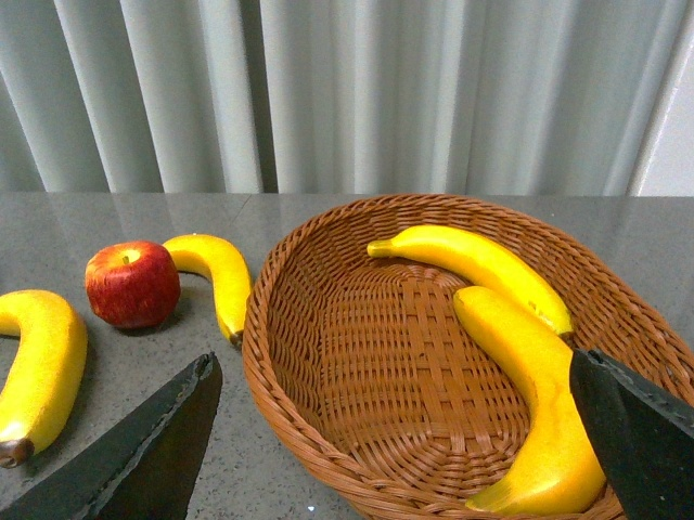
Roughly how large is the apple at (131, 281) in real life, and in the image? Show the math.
Physical span: about 7.2 cm
Endpoints: (124, 242), (141, 327)
Span in the image = sqrt((141 - 124)^2 + (327 - 242)^2) = 87 px
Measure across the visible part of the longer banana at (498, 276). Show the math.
Physical span: about 15.7 cm
Endpoints: (398, 234), (563, 303)
Span in the image = sqrt((563 - 398)^2 + (303 - 234)^2) = 179 px
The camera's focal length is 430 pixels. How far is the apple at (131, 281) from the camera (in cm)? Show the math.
Depth = focal length * physical span / span in the image = 430 * 7.2 / 87 = 35.6 cm
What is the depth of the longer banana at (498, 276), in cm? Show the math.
Depth = focal length * physical span / span in the image = 430 * 15.7 / 179 = 37.7 cm
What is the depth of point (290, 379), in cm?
26.1
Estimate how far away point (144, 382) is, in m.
0.31
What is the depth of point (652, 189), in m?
0.62
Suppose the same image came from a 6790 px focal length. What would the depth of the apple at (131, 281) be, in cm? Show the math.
Depth = focal length * physical span / span in the image = 6790 * 7.2 / 87 = 561.9 cm
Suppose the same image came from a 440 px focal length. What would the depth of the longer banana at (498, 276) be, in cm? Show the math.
Depth = focal length * physical span / span in the image = 440 * 15.7 / 179 = 38.6 cm
